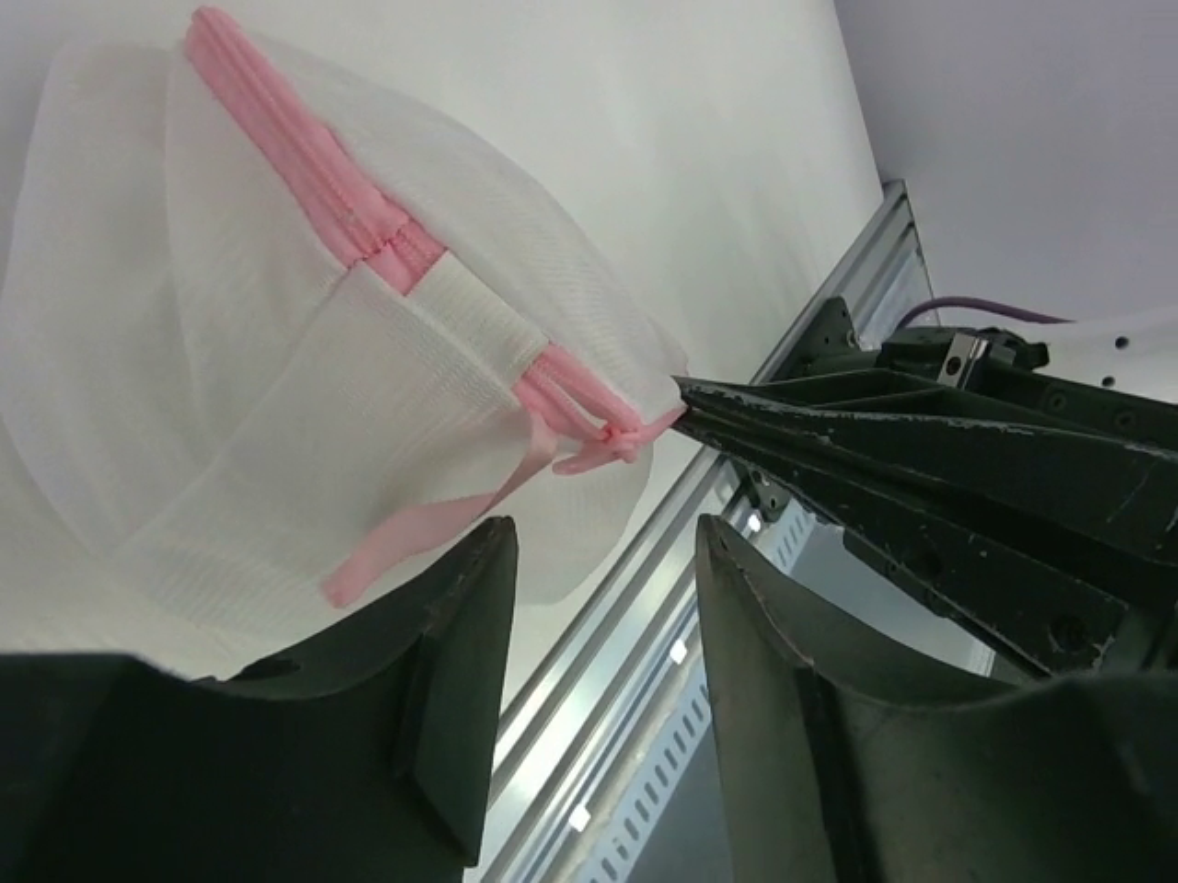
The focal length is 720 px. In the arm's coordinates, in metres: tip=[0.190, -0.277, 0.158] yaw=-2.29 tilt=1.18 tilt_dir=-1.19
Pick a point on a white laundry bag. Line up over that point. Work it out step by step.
White laundry bag: pixel (431, 339)
Where the gripper would land: (294, 525)
Error right in the image ≈ -0.031 m (measured parallel to the ground, though from here the point appears right of the landing spot)
Error up in the image ≈ 0.039 m
Image right, in the arm's axes = (cos(yaw), sin(yaw)) = (cos(-2.29), sin(-2.29)) = (-0.659, -0.752)
Image up, in the arm's axes = (-sin(yaw), cos(yaw)) = (0.752, -0.659)
Move = error right × image right + error up × image up = -0.031 × (-0.659, -0.752) + 0.039 × (0.752, -0.659) = (0.050, -0.002) m
New position = tip + move = (0.190, -0.277) + (0.050, -0.002) = (0.240, -0.279) m
Distance to move = √(0.050² + (-0.002)²) = 0.050 m
Lined up already (within 0.02 m)? 0.050 ≥ 0.02, so no
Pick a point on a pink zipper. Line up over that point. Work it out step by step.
Pink zipper: pixel (358, 221)
Where the gripper would land: (294, 525)
Error right in the image ≈ -0.042 m (measured parallel to the ground, though from here the point appears right of the landing spot)
Error up in the image ≈ 0.063 m
Image right, in the arm's axes = (cos(yaw), sin(yaw)) = (cos(-2.29), sin(-2.29)) = (-0.659, -0.752)
Image up, in the arm's axes = (-sin(yaw), cos(yaw)) = (0.752, -0.659)
Move = error right × image right + error up × image up = -0.042 × (-0.659, -0.752) + 0.063 × (0.752, -0.659) = (0.075, -0.010) m
New position = tip + move = (0.190, -0.277) + (0.075, -0.010) = (0.265, -0.287) m
Distance to move = √(0.075² + (-0.010)²) = 0.076 m
Lined up already (within 0.02 m)? 0.076 ≥ 0.02, so no
